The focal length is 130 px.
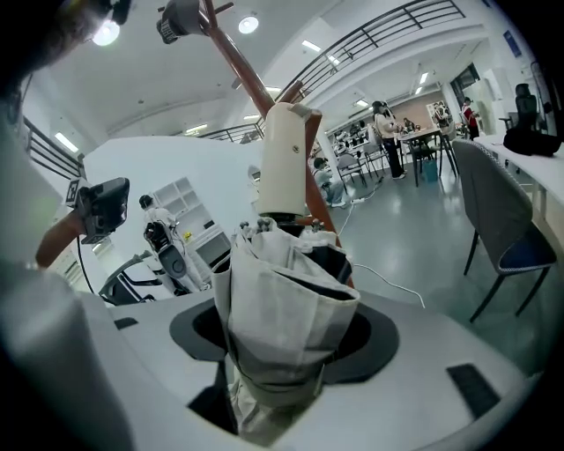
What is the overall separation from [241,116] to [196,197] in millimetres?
5767

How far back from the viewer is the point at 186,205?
2092mm

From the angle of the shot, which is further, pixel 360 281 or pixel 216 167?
pixel 216 167

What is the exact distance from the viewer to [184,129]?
4.806 metres

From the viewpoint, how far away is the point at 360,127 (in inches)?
110.01

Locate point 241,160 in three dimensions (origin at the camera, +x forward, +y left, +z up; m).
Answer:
(2.886, 1.007, 1.442)

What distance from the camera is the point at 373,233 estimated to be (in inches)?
49.41

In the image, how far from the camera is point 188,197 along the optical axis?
2143 millimetres

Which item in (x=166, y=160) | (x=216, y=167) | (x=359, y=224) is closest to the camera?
(x=359, y=224)

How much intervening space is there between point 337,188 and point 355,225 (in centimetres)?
88.1

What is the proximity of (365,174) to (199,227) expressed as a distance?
4.046m

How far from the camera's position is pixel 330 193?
7.435 feet

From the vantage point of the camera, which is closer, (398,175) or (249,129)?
(398,175)

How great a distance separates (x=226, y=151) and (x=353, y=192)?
9.388 ft

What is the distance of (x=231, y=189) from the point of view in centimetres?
272.3

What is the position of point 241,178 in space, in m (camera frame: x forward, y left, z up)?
(2.879, 0.979, 0.999)

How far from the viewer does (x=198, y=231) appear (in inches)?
90.87
